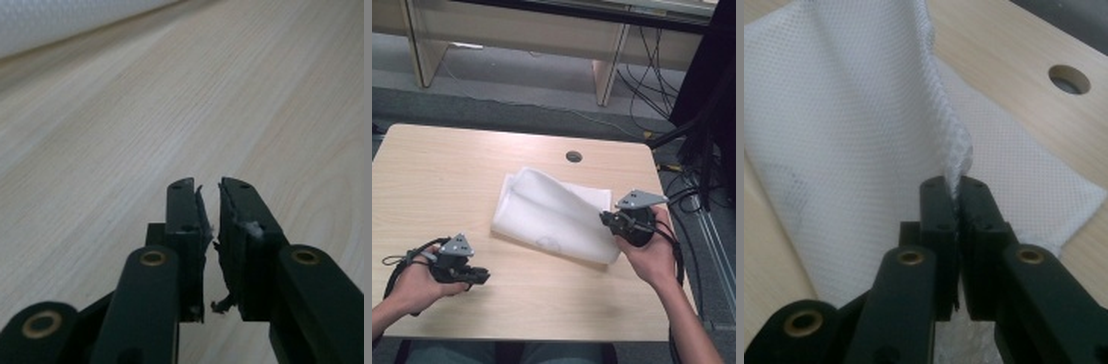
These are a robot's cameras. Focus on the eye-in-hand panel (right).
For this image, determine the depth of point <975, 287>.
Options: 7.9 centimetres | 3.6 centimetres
7.9 centimetres
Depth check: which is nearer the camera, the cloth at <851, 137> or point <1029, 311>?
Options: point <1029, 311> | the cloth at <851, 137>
point <1029, 311>
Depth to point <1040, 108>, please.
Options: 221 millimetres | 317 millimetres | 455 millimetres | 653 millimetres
317 millimetres
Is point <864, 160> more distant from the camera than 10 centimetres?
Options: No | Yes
Yes
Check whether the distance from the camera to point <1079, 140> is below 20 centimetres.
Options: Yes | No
No
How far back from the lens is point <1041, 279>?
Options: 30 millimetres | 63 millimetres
63 millimetres
